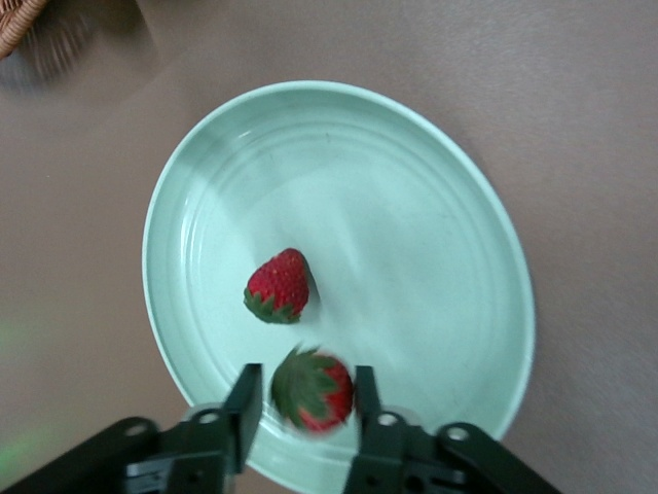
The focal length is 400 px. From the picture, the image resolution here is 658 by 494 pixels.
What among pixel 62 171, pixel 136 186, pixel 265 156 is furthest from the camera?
pixel 62 171

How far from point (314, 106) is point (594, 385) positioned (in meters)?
0.167

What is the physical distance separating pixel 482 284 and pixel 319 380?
0.255ft

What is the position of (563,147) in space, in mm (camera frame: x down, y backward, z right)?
(-40, -153, 90)

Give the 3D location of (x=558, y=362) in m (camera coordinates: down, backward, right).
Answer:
(0.047, -0.167, 0.096)

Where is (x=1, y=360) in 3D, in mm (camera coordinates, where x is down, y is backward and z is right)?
(102, -369, -309)

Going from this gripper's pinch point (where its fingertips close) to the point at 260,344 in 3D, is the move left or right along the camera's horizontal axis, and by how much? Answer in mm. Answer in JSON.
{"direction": "left", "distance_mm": 30}

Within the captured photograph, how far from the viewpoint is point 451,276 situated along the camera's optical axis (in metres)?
0.173

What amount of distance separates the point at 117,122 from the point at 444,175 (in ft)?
0.686

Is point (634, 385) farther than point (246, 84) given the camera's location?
No

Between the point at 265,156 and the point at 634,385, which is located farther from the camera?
the point at 265,156

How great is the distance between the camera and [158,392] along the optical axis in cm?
28.2

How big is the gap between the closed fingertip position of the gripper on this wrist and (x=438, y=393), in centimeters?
6.3

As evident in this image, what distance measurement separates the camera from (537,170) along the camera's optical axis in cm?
15.8

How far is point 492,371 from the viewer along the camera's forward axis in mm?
165

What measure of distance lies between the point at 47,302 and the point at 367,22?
1.047ft

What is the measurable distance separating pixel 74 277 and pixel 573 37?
0.337 metres

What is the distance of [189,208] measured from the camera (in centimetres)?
21.6

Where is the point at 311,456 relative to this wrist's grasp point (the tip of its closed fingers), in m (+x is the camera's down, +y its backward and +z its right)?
(0.047, -0.048, -0.001)

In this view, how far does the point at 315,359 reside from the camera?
14.9cm

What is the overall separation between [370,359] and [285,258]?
6.6 cm

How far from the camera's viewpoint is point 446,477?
104 mm

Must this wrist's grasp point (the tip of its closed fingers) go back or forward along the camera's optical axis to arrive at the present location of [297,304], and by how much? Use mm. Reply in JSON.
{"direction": "forward", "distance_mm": 28}

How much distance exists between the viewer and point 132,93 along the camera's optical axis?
0.791 ft

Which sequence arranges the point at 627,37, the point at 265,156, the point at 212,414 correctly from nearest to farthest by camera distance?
1. the point at 212,414
2. the point at 627,37
3. the point at 265,156

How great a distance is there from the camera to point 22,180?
0.306 meters

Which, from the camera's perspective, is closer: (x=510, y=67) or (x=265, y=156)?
(x=510, y=67)
